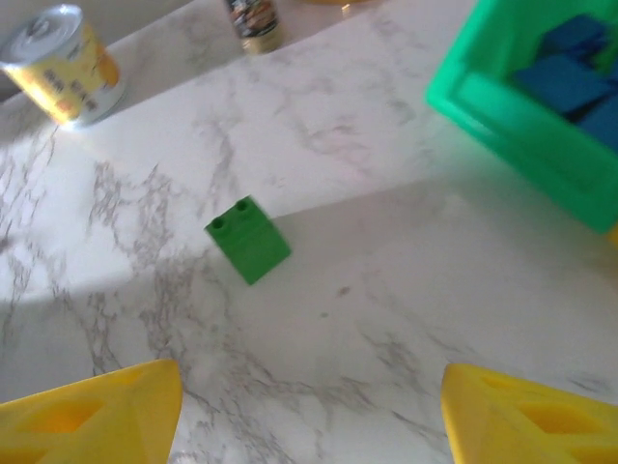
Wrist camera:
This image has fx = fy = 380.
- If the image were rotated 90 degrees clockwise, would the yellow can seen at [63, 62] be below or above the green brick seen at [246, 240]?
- above
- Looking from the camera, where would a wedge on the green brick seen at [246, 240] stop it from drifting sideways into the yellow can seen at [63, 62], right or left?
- left
